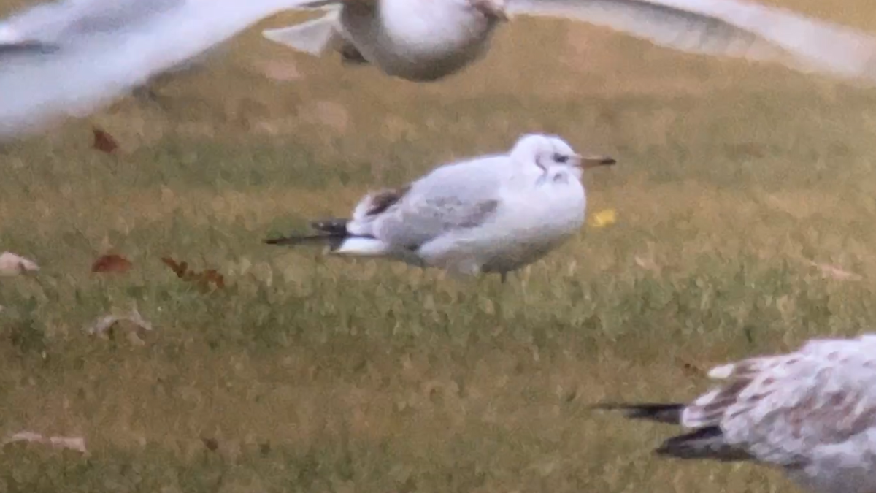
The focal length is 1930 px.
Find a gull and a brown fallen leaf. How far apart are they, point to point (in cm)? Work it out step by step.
Gull: pixel (470, 212), depth ≈ 197.2 cm
Brown fallen leaf: pixel (118, 318), depth ≈ 199.4 cm
Difference in the image plane ≈ 37.9 cm
Depth difference = 199.4 - 197.2 = 2.2 cm
Distance = √(difference in the image plane² + depth difference²) = √(37.9² + 2.2²) = 38.0 cm
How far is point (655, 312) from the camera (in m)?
1.991
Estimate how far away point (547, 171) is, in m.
1.969
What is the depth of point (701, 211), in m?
1.981
